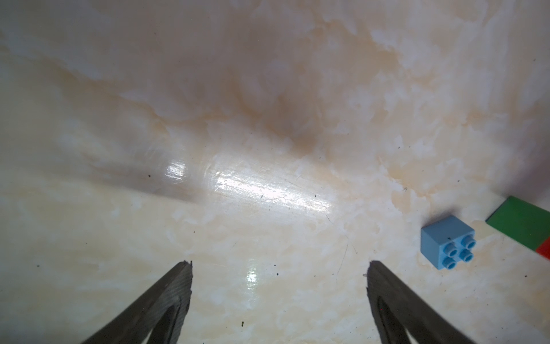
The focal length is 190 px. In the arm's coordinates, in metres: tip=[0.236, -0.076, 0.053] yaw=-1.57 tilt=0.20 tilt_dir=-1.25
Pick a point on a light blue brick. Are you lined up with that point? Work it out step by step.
Light blue brick: at (449, 231)
Going straight down, the gripper lands at: (264, 217)
Error right in the picture: about 0.155 m
Error up in the picture: about -0.027 m
Picture right, in the arm's axes = (cos(yaw), sin(yaw)) = (cos(-1.57), sin(-1.57)) = (0.001, -1.000)
Picture up, in the arm's axes = (-sin(yaw), cos(yaw)) = (1.000, 0.001)
Move = error right * picture right + error up * picture up = 0.155 * (0.001, -1.000) + (-0.027) * (1.000, 0.001) = (-0.027, -0.155) m
Goal = tip + move = (0.236, -0.076) + (-0.027, -0.155) = (0.209, -0.231) m
Distance to move = sqrt((-0.027)^2 + (-0.155)^2) = 0.157 m
Lined up (within 0.02 m)? 0.157 >= 0.02, so no
